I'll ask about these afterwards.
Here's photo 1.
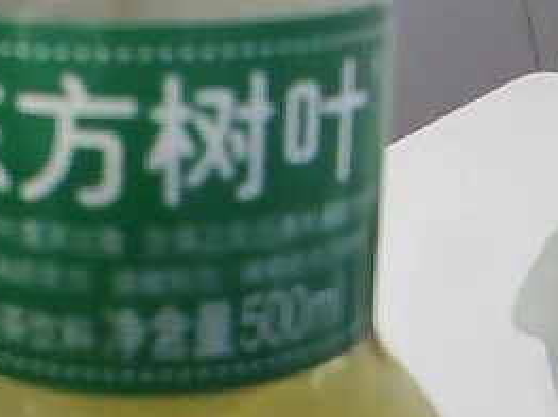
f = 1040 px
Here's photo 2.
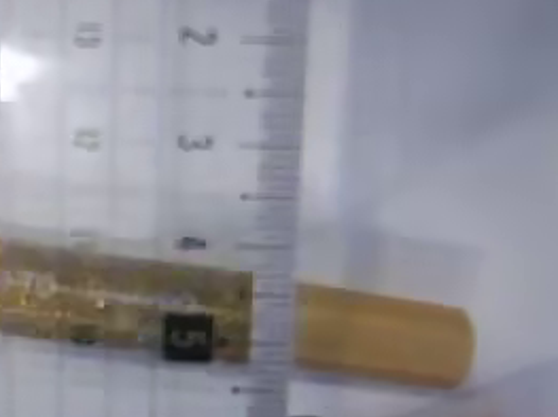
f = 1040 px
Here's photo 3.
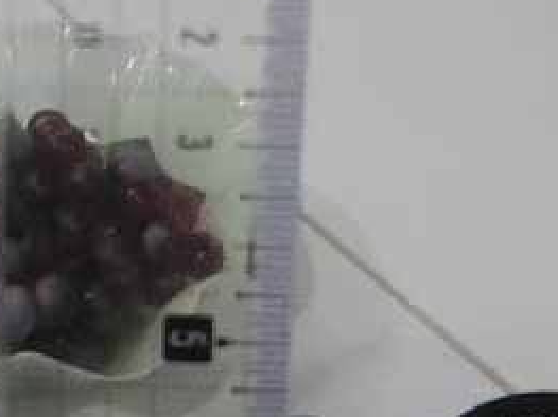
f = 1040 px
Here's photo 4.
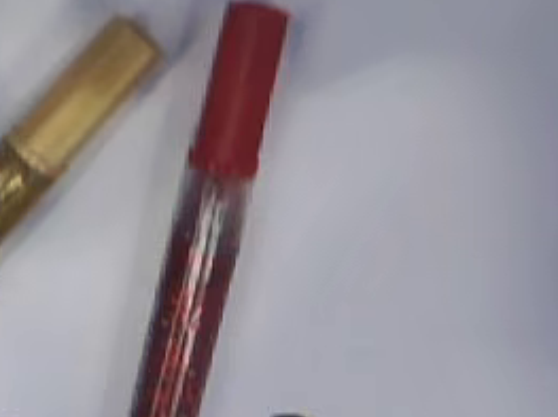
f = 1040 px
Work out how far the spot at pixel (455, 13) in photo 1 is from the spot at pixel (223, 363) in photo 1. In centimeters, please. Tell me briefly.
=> Roughly 126.4 cm in a straight line.
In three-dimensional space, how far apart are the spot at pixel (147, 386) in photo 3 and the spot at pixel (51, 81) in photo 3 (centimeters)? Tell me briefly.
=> About 3.4 cm.
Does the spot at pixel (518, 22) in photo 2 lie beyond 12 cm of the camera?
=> yes
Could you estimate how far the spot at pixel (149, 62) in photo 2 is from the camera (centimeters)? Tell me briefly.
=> It's roughly 11.1 cm from the lens.
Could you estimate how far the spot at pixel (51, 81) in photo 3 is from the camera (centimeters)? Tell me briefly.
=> Close to 10.7 cm.
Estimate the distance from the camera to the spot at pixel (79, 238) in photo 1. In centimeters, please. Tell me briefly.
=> That's 7.1 cm.
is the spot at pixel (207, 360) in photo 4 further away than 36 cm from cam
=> no
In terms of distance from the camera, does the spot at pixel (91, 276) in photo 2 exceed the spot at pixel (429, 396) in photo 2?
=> no
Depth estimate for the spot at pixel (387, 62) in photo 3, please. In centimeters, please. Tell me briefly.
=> Depth: 58.0 cm.
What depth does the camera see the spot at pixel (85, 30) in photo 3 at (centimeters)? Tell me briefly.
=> About 10.7 cm.
